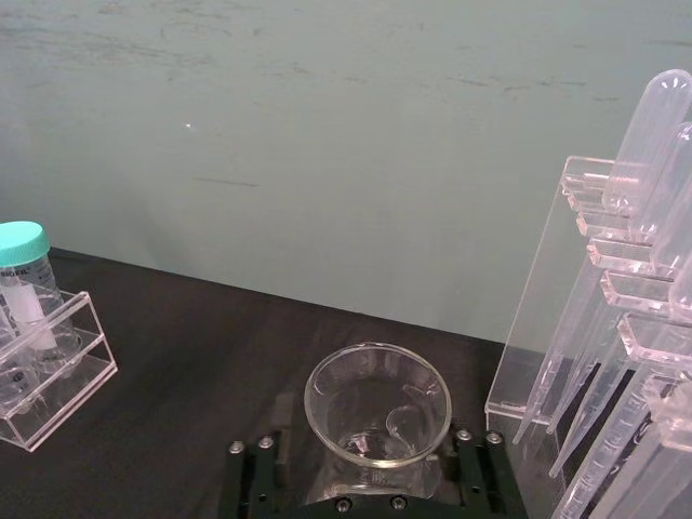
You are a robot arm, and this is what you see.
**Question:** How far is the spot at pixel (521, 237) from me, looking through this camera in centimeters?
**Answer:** 58.6cm

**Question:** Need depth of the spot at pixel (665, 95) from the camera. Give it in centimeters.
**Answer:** 14.5cm

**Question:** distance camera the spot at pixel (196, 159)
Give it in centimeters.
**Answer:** 67.5cm

